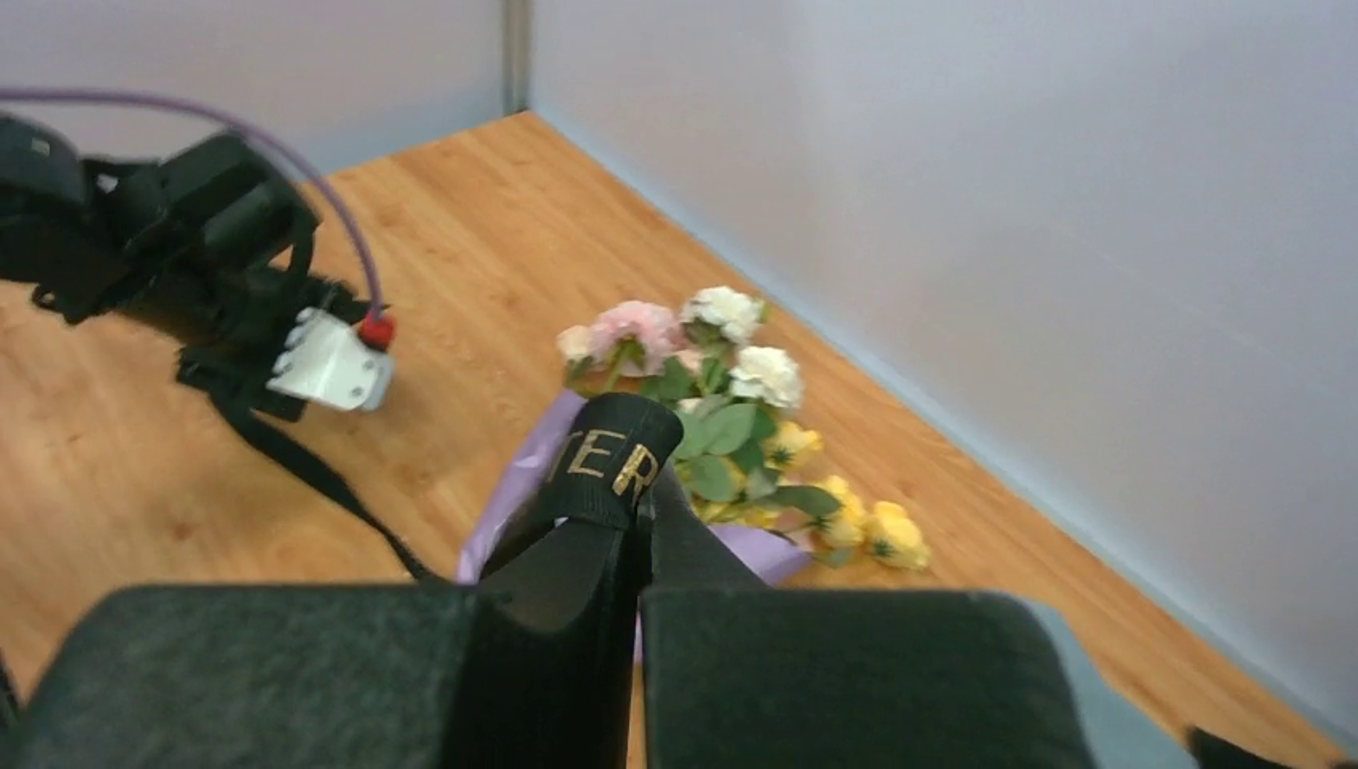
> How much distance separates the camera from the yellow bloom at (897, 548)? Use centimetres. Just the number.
57.0
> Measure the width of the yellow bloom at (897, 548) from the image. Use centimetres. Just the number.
4.5
